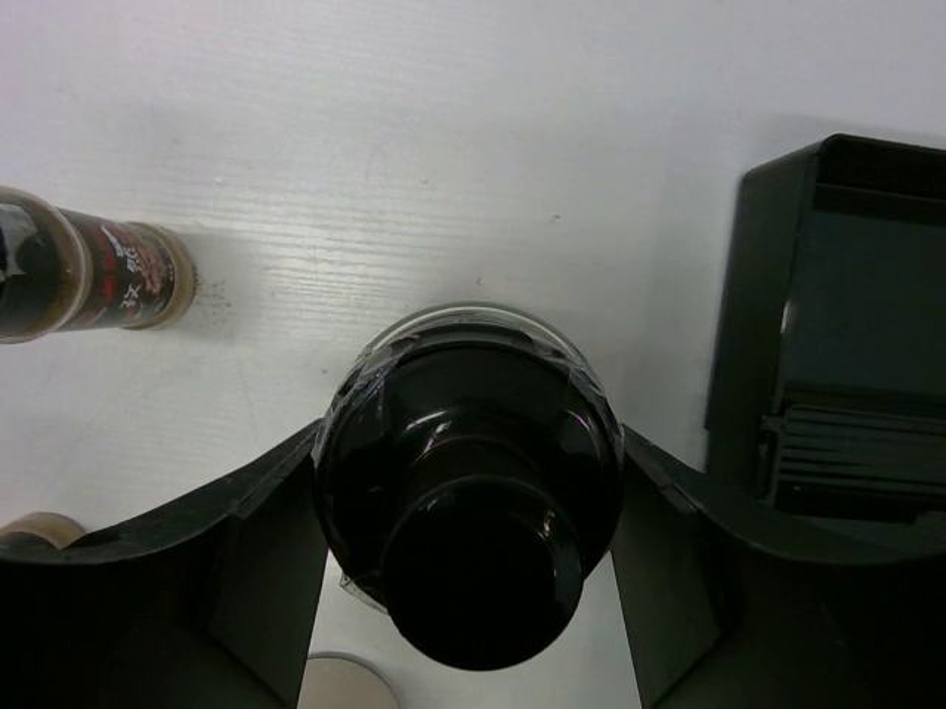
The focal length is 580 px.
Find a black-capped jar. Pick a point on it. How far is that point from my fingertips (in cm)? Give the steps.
Where the fingertips would meet: at (467, 433), depth ≈ 14.9 cm
Black-capped jar: at (466, 504), depth ≈ 7.9 cm
Ahead = object depth - fingertip depth = 7.9 - 14.9 = -7.0 cm
Right of the fingertips ≈ 0.0 cm
Down from the fingertips ≈ 0.0 cm
Total distance = √(ahead² + right² + down²) = √((-7.0)² + 0.0² + 0.0²) = 7.0 cm
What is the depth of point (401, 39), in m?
0.219
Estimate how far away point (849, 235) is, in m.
0.236
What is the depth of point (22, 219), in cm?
13.2
